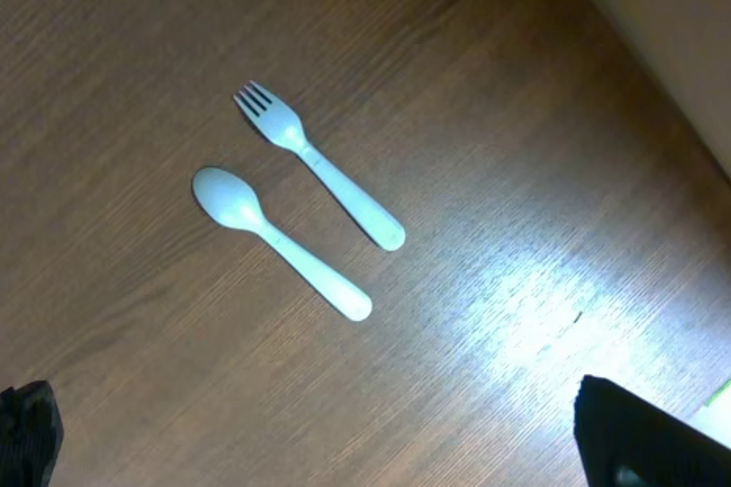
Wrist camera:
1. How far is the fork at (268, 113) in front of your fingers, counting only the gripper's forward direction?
Roughly 11.0 inches
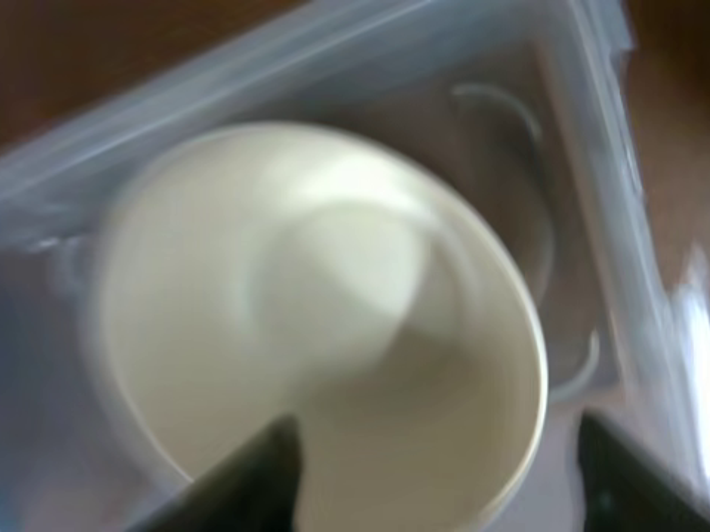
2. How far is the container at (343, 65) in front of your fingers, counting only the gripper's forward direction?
Roughly 5.7 inches
